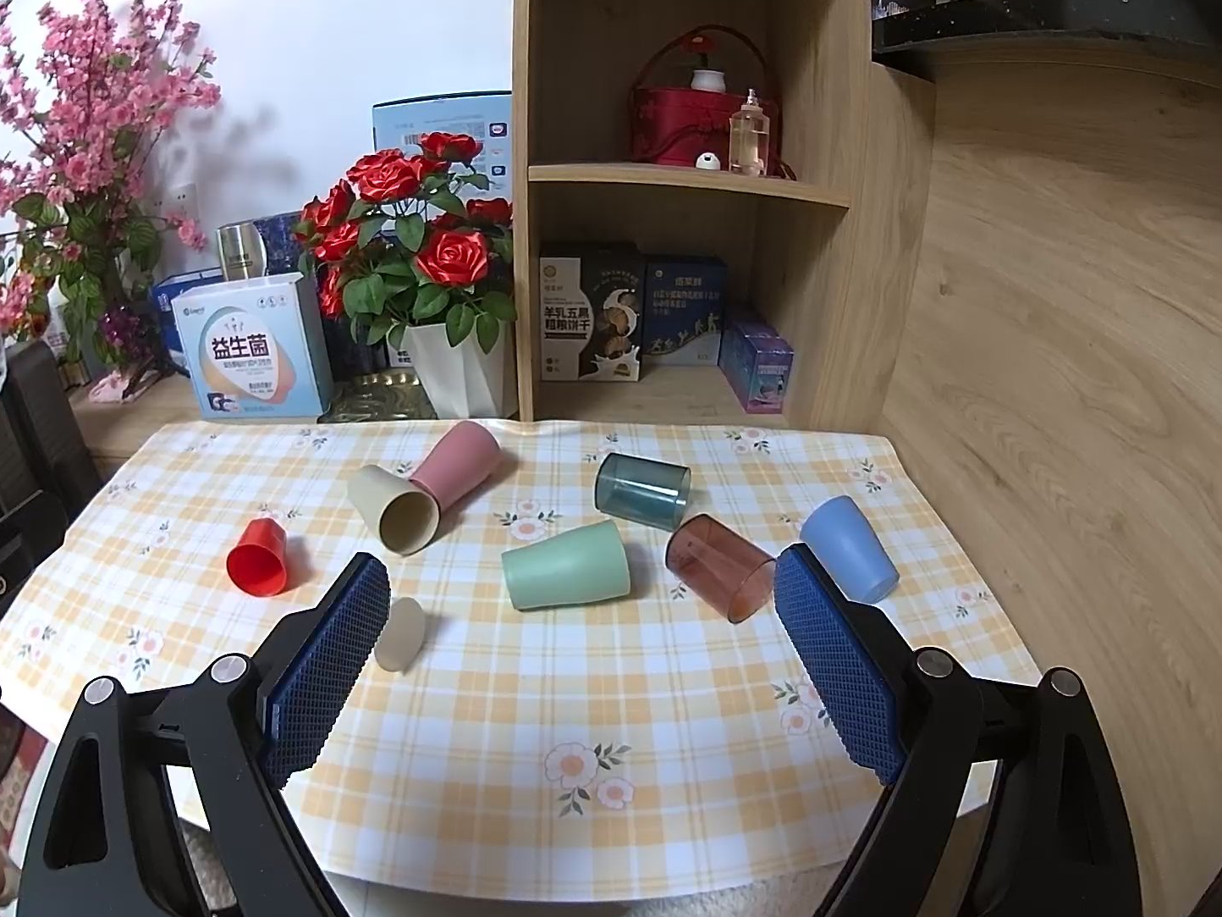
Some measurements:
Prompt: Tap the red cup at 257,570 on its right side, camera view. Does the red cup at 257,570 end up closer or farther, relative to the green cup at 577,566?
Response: Farther.

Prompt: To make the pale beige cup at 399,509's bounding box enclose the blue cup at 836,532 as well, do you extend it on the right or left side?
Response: Right.

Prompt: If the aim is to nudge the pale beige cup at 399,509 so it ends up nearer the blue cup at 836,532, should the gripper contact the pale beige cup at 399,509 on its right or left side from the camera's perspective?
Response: Left.

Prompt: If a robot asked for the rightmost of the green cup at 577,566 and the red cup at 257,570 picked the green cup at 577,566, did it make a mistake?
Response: No.

